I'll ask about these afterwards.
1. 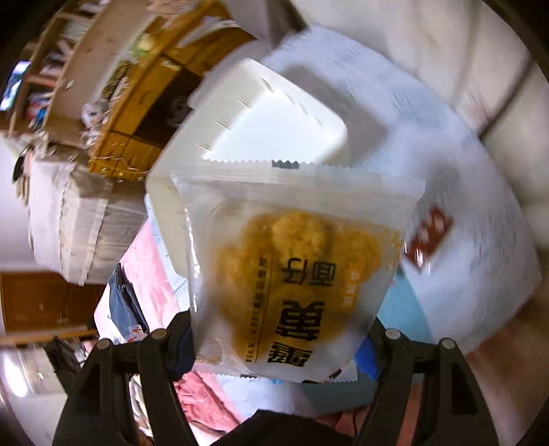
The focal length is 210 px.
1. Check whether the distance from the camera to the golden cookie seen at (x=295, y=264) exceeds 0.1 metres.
No.
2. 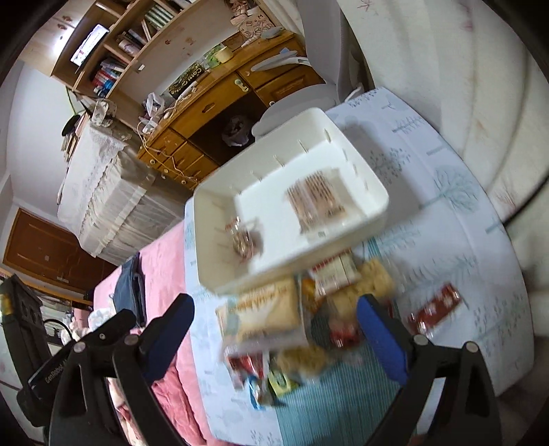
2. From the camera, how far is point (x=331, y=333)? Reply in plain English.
The scene depth at point (x=331, y=333) is 0.272 metres.
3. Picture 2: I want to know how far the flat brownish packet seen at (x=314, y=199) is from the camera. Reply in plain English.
The range from the camera to the flat brownish packet seen at (x=314, y=199) is 0.328 metres.
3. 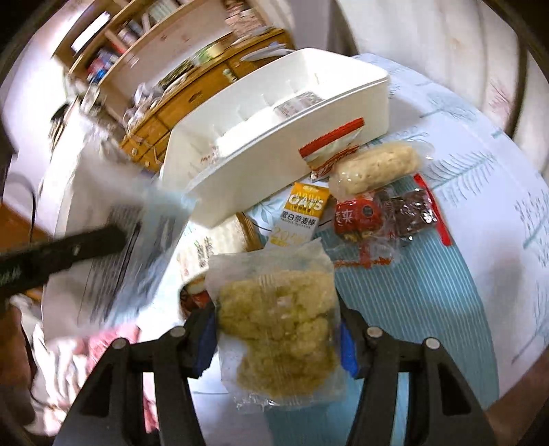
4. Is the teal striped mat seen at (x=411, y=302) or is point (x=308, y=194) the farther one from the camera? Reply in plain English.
Comparing point (x=308, y=194) and the teal striped mat seen at (x=411, y=302), the more distant object is point (x=308, y=194).
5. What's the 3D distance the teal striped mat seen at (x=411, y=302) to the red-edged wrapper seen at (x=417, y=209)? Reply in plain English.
Straight-line distance, the teal striped mat seen at (x=411, y=302) to the red-edged wrapper seen at (x=417, y=209): 0.079 metres.
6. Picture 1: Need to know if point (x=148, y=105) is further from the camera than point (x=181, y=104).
No.
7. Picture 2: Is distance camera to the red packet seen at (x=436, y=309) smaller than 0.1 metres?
No.
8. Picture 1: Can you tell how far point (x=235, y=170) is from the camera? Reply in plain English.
Along the camera's viewing axis, point (x=235, y=170) is 0.065 metres out.
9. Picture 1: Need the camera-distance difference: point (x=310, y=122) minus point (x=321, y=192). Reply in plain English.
Compared with point (x=321, y=192), point (x=310, y=122) is farther from the lens by 0.252 metres.
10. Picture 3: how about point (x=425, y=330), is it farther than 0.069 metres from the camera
Yes.
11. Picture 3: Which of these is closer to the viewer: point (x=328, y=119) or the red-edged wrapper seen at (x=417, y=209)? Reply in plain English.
Looking at point (x=328, y=119) and the red-edged wrapper seen at (x=417, y=209), what sits nearer the lens is the red-edged wrapper seen at (x=417, y=209).
